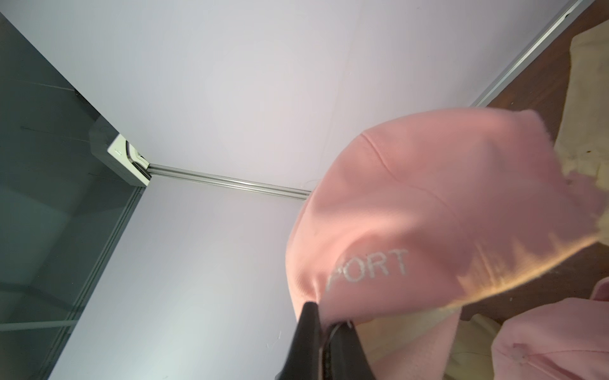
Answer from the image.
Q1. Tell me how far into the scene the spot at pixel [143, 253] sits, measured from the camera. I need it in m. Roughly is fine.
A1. ~0.70 m

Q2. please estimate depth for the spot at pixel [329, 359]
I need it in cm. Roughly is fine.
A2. ~6 cm

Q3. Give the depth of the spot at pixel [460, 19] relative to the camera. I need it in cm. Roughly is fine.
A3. ~34 cm

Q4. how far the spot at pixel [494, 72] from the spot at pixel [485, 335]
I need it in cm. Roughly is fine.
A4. ~42 cm

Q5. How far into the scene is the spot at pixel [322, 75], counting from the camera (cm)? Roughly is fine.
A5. ~44 cm

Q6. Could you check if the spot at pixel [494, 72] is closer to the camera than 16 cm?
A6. no

